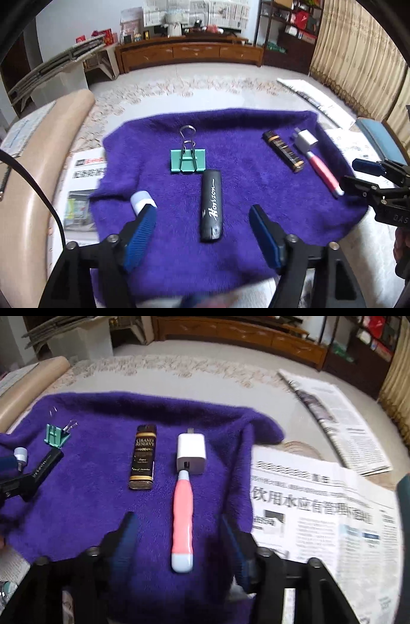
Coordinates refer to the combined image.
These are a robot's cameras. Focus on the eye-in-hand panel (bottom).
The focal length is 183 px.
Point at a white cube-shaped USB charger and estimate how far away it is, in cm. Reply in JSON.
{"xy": [191, 453], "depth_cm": 15.8}
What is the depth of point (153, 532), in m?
0.15
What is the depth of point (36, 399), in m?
0.32
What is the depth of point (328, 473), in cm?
16.6
